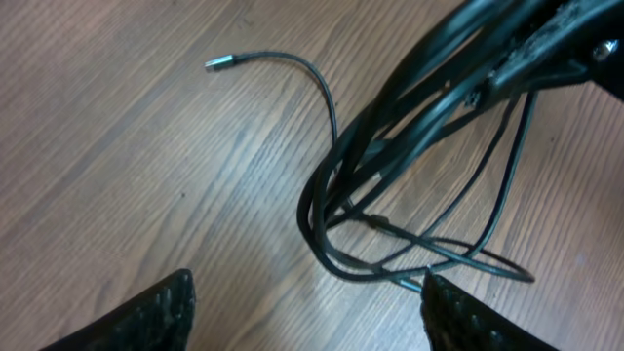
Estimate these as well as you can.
- the silver-tipped plug left/right of gripper: left
- fingertips to the silver-tipped plug along approach axis (inches): 10.6
